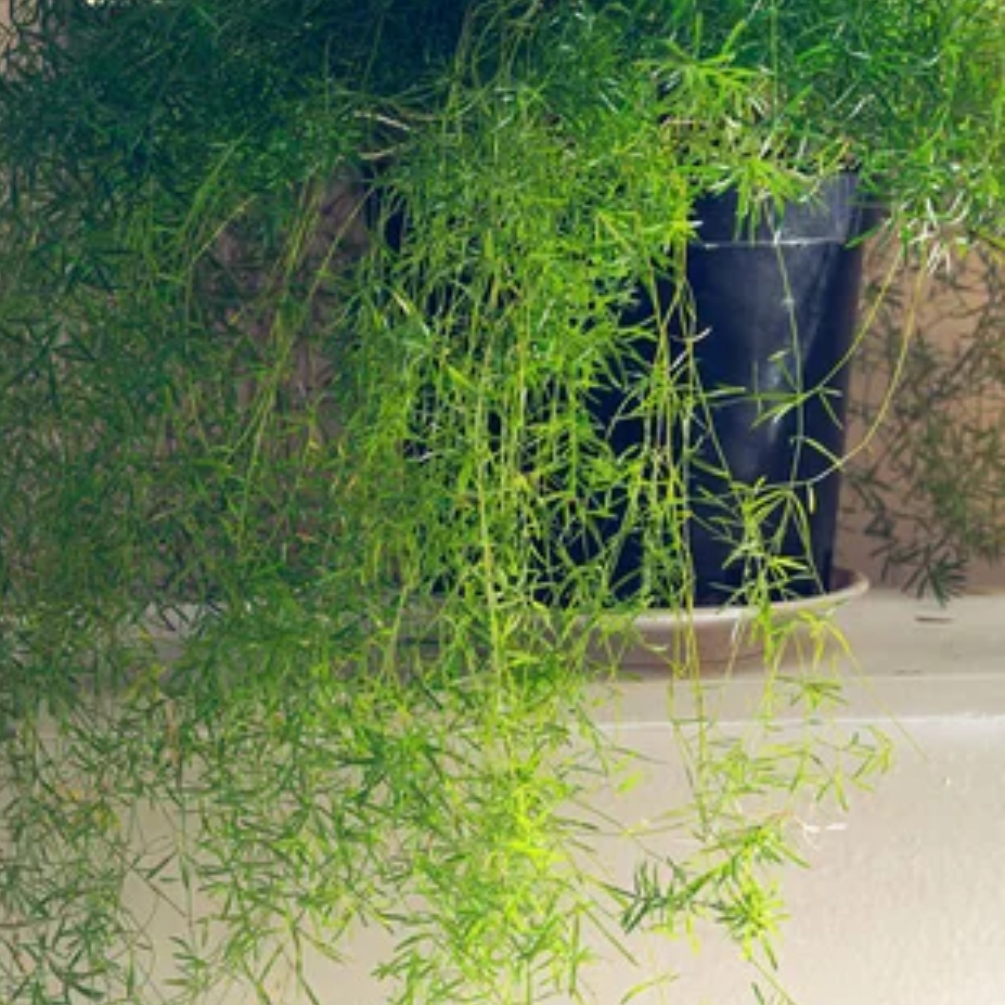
Edge to edge, the black plastic pot at (743, 411) spans 0.21 metres.
